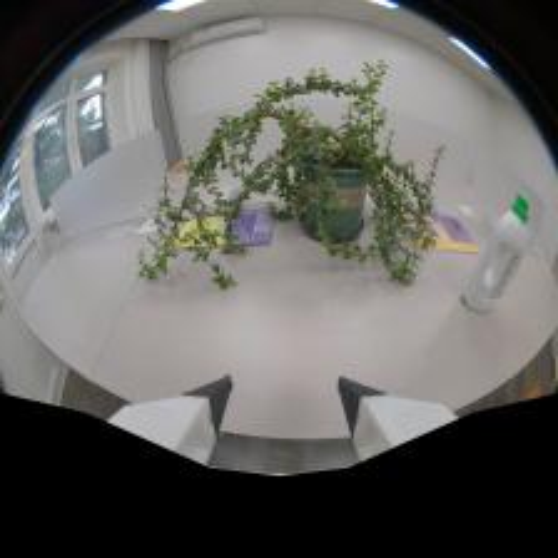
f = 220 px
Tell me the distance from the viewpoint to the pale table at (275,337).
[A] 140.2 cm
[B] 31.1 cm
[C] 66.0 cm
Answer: B
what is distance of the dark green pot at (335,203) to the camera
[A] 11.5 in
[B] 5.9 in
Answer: A
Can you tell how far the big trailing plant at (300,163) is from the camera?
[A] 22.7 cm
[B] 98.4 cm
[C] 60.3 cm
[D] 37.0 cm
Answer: D
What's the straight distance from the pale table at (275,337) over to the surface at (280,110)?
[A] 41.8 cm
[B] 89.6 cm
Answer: A
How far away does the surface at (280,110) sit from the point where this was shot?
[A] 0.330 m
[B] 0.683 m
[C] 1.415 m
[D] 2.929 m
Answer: A
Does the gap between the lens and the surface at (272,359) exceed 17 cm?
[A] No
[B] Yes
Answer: B
